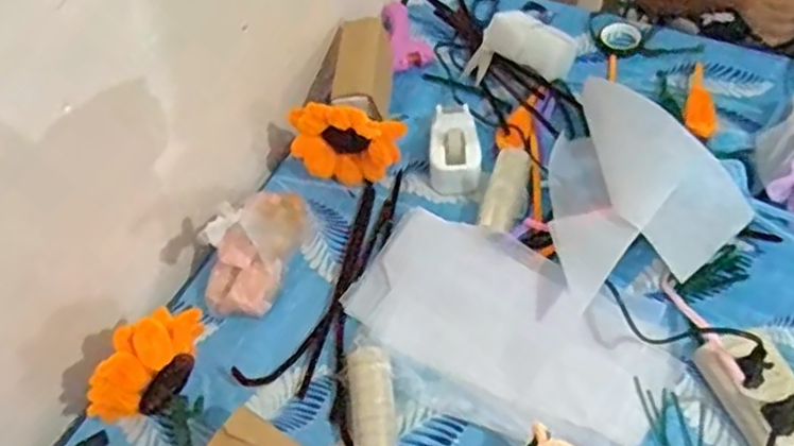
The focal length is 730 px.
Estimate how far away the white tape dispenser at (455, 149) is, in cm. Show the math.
Edges: (454, 105), (454, 195)
Actual span ≈ 9.9 cm
Apparent span = 195 − 105 = 90 px
Distance from the camera = focal length × actual span ÷ apparent span = 730 × 9.9 ÷ 90 = 80.3 cm
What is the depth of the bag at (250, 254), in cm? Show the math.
Edges: (258, 192), (258, 317)
Actual span ≈ 12.0 cm
Apparent span = 317 − 192 = 125 px
Distance from the camera = focal length × actual span ÷ apparent span = 730 × 12.0 ÷ 125 = 70.1 cm
